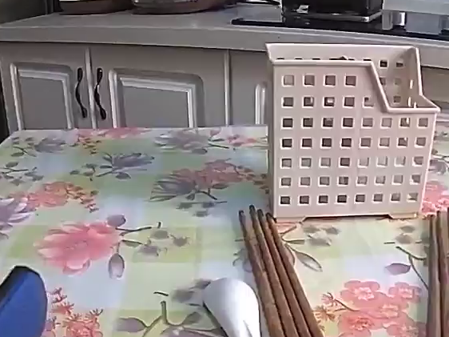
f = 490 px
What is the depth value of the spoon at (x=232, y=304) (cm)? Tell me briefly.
Somewhere near 30.9 cm.
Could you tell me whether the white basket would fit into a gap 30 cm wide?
Yep
